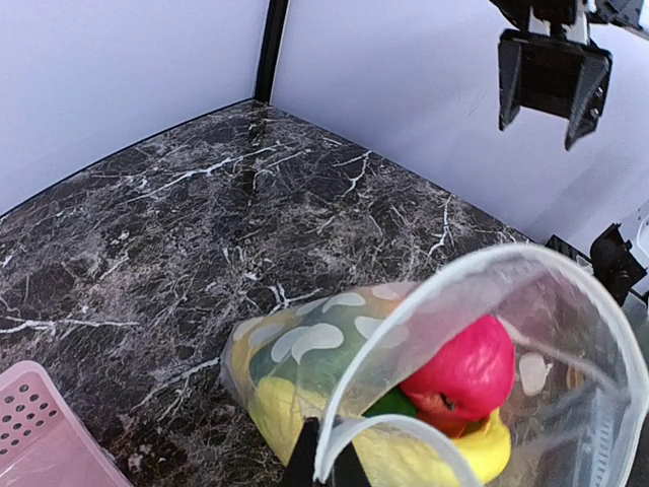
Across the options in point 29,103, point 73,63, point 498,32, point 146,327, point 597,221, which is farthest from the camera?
point 597,221

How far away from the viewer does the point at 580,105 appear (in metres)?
0.176

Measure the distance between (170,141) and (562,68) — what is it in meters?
0.551

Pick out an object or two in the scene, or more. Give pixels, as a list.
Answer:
- zipper [393, 317]

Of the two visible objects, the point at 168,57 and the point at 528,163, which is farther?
the point at 528,163

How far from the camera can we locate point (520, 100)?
25.0 centimetres

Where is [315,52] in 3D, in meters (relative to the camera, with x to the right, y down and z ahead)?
(0.000, -0.410, 0.666)

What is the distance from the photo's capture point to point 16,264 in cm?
30.0

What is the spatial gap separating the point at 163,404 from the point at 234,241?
0.206 m

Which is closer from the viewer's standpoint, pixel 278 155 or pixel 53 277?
pixel 53 277

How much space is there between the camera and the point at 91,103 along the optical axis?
16.55 inches

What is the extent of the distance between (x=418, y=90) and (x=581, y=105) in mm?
475

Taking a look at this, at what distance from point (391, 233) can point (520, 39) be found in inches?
12.18

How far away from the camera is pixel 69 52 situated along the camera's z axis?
0.340 meters

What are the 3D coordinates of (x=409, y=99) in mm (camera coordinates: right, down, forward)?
(182, -283, 626)

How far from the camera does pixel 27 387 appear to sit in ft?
0.549

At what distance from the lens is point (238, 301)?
1.135 feet

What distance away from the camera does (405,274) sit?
42.6 cm
